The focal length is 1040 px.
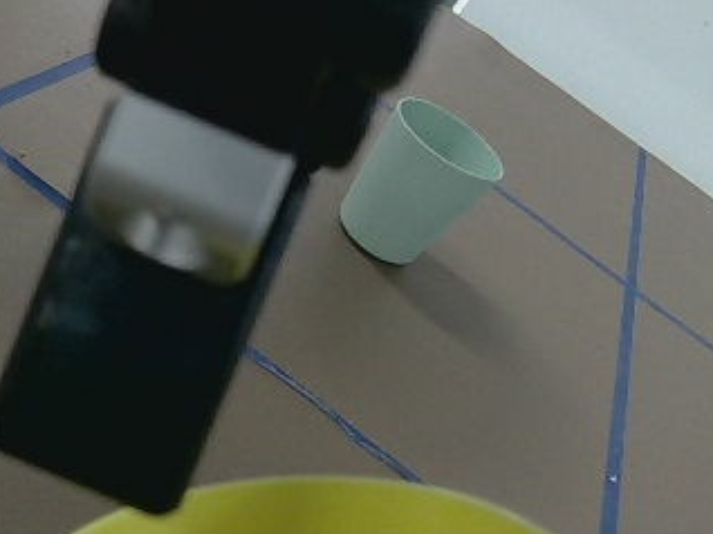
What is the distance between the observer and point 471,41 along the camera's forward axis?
1.154 m

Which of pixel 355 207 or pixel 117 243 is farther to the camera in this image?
pixel 355 207

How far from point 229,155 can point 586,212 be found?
882mm

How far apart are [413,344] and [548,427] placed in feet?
0.309

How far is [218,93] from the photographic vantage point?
0.087 meters

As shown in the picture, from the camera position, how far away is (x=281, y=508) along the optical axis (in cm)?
15.5

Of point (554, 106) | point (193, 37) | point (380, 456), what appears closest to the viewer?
point (193, 37)

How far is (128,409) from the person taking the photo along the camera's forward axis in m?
0.100

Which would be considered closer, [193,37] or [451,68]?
[193,37]

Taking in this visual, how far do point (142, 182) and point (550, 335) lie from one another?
0.652 m

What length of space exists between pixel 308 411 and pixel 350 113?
42.3cm

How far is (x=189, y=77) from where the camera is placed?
0.285 feet

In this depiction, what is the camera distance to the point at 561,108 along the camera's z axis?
3.793 feet

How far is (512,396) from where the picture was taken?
0.634 m

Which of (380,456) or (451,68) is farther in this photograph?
(451,68)

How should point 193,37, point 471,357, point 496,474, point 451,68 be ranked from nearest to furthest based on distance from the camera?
1. point 193,37
2. point 496,474
3. point 471,357
4. point 451,68

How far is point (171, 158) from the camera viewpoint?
90mm

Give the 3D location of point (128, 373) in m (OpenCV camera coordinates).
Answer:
(-0.022, 0.010, 0.099)

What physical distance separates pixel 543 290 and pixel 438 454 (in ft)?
0.851

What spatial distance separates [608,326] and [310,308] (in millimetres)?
303

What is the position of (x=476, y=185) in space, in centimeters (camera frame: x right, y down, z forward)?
(7.0, -4.8, 62.3)

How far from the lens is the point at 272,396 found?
0.498 metres

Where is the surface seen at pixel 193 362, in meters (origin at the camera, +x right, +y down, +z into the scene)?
(-0.015, 0.009, 0.099)
